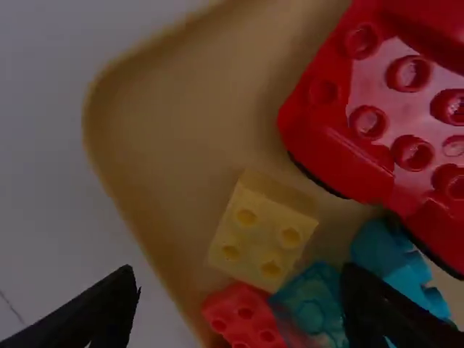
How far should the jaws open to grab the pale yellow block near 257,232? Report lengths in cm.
~3.4 cm

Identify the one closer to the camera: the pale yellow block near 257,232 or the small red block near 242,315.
the pale yellow block

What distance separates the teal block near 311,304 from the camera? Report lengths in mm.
~122 mm

